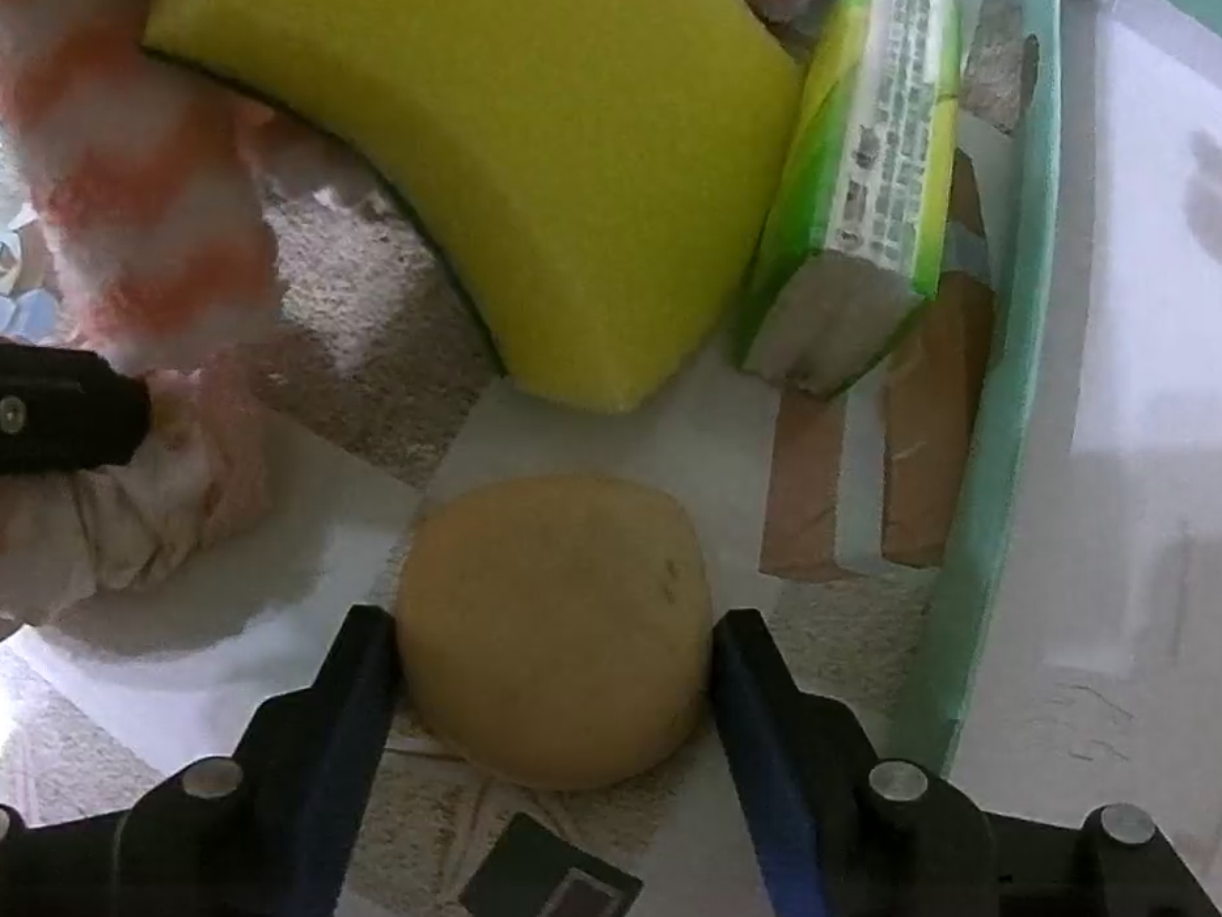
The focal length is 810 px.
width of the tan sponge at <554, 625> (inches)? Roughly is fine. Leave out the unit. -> 2
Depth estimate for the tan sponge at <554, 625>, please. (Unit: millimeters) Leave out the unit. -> 109
